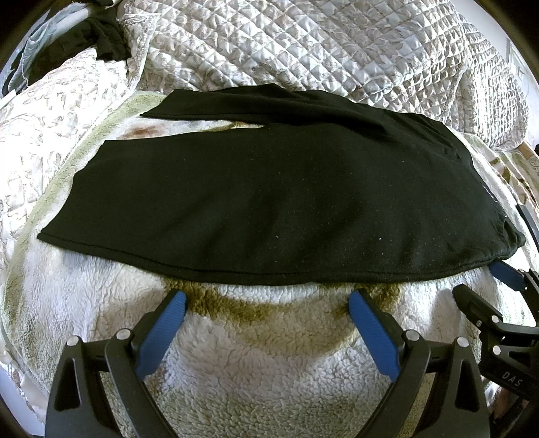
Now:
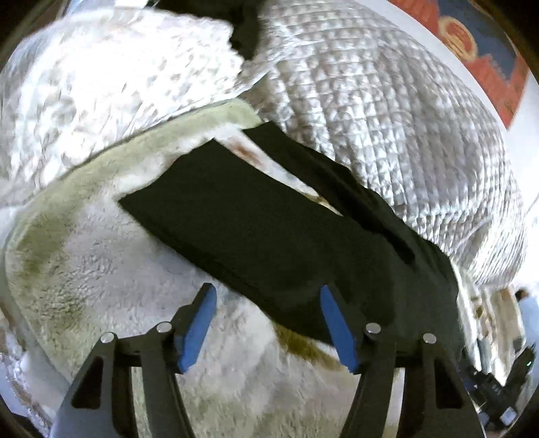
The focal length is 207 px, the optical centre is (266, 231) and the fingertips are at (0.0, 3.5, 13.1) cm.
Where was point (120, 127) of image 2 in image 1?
[35, 186]
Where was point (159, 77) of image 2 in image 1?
[45, 131]
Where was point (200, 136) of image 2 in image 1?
[97, 147]
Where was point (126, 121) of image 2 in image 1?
[38, 178]
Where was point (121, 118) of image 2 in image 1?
[33, 179]
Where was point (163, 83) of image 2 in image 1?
[50, 132]
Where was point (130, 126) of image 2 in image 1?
[44, 180]
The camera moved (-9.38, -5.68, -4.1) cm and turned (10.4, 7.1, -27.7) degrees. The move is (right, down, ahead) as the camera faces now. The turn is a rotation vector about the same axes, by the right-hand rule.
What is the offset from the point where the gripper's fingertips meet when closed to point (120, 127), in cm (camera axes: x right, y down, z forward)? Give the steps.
Same point in image 1: (35, 186)
Lens distortion: too large to triangulate
Depth by eye ≈ 15.2 cm
Right of the camera ≈ -14.9 cm
Down from the camera ≈ -10.6 cm
Offset = (right, down, depth) - fingertips = (-14.9, -10.6, 15.2) - (0.0, 3.5, 13.1) = (-14.9, -14.1, 2.1) cm
Between the fingers? no
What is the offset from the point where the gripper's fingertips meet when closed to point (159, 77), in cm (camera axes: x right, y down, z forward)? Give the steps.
Same point in image 1: (45, 131)
Lens distortion: too large to triangulate
Depth by eye ≈ 16.5 cm
Right of the camera ≈ -12.2 cm
Down from the camera ≈ -17.6 cm
Offset = (right, down, depth) - fingertips = (-12.2, -17.6, 16.5) - (0.0, 3.5, 13.1) = (-12.2, -21.1, 3.4) cm
Between the fingers? no
